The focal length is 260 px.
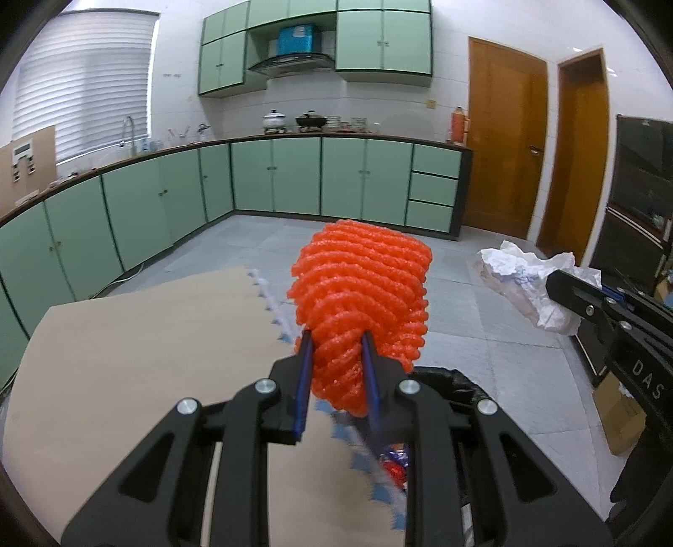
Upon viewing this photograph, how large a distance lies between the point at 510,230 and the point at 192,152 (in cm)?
317.6

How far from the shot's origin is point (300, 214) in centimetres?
229.5

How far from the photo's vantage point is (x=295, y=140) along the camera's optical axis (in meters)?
1.962

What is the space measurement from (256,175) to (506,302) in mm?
2265

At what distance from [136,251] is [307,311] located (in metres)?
1.887

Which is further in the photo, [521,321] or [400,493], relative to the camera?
[521,321]

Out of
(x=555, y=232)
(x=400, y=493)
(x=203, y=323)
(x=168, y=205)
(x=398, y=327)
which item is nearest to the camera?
(x=398, y=327)

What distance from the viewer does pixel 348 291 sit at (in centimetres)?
10.8

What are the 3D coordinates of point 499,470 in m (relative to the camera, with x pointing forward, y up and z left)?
(0.038, -0.045, -0.037)

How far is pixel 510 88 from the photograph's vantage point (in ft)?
5.325

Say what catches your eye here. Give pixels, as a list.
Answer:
- orange foam net [361, 294]

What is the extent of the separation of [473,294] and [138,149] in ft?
9.217

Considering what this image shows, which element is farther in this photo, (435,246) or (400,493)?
(435,246)

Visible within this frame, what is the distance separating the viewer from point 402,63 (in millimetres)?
1506

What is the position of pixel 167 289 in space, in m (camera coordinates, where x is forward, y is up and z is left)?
(0.408, -0.025, 0.324)

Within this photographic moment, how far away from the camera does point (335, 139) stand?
1879 mm

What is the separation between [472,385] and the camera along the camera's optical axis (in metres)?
0.479

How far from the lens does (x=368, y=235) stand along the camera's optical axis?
136 mm
